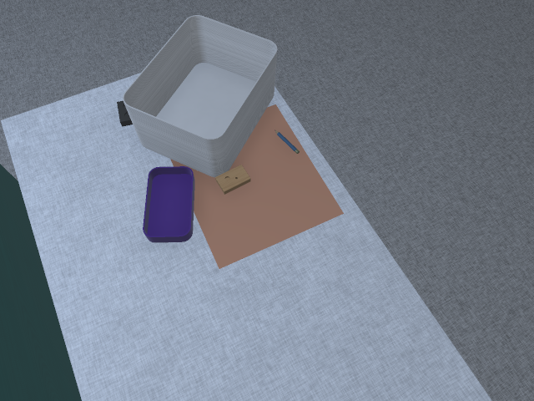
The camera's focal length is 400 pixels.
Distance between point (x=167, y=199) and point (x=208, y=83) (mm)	347
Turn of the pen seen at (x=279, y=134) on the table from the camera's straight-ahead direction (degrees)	44
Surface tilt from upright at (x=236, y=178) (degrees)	90
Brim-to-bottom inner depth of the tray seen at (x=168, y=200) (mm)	28
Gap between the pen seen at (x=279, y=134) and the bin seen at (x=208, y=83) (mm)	46
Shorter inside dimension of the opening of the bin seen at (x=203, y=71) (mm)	229
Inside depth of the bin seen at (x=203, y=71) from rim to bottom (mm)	145
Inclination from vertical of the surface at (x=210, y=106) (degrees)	90
